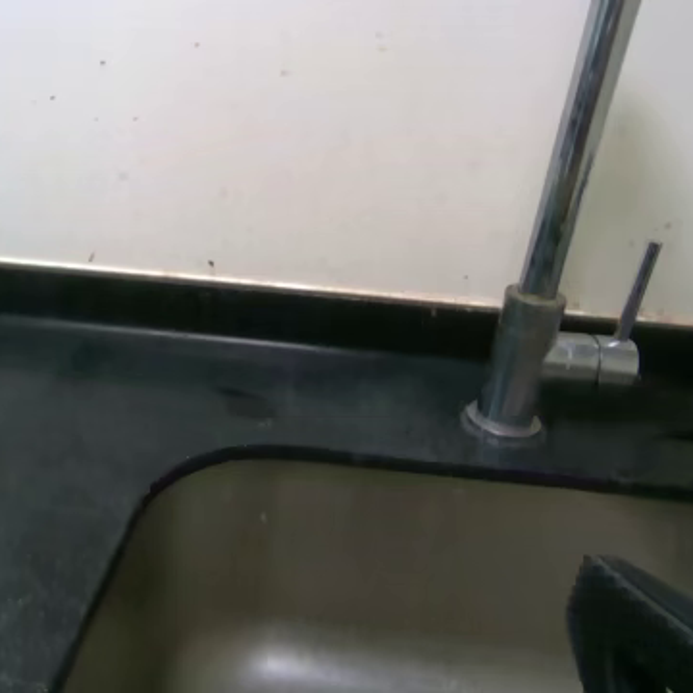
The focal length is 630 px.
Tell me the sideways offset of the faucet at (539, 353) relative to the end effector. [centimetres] Right by 17.2 centimetres
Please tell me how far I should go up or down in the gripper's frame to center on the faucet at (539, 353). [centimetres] Down by 12.0 centimetres
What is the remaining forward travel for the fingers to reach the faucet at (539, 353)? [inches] 11.3 inches
